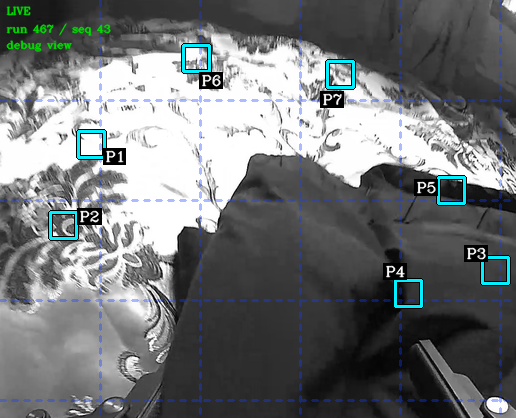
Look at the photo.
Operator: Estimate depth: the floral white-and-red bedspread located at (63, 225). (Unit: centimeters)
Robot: 19.9 cm
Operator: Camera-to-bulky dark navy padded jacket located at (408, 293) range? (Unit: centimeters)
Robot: 13.0 cm
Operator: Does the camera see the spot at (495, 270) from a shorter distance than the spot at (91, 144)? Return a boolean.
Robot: true
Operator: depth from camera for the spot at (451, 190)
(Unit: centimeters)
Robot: 25.8 cm
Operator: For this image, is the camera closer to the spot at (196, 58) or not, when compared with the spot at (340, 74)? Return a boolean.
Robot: true
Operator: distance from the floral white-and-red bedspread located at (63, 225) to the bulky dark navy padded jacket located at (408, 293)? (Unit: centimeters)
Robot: 23.6 cm
